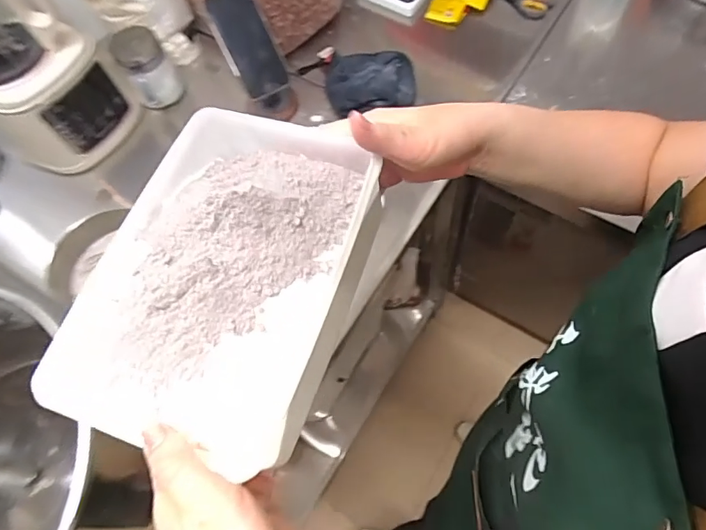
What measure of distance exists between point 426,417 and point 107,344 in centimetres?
123.2

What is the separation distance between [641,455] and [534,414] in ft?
0.351

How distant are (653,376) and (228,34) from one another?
0.740 metres

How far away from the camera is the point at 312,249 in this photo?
295mm

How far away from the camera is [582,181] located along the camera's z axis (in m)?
0.374

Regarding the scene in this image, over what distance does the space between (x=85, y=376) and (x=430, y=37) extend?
3.873ft

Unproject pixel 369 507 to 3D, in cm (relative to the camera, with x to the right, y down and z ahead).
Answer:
(4.9, 65.2, 128.9)

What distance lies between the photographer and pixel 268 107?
854mm

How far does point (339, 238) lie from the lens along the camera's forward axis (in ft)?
1.006

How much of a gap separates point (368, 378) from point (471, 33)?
3.459 ft

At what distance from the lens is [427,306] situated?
1.451 m

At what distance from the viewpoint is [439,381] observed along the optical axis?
4.714 ft

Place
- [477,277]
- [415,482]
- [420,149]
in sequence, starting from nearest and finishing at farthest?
[420,149]
[477,277]
[415,482]

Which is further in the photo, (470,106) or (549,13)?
(549,13)

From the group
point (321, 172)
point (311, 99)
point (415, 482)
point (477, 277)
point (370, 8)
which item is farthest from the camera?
point (415, 482)

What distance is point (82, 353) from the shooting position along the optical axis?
0.294 metres

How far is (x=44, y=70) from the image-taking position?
0.728 meters

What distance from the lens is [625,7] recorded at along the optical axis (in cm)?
91.7

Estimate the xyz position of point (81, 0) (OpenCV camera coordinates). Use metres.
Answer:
(-0.442, -0.434, 0.815)

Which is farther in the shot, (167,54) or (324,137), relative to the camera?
(167,54)

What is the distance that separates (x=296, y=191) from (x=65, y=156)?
0.651 metres

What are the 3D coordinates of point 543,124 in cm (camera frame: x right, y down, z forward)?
(14.2, -10.4, 34.2)

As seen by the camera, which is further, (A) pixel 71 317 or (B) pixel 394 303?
(B) pixel 394 303
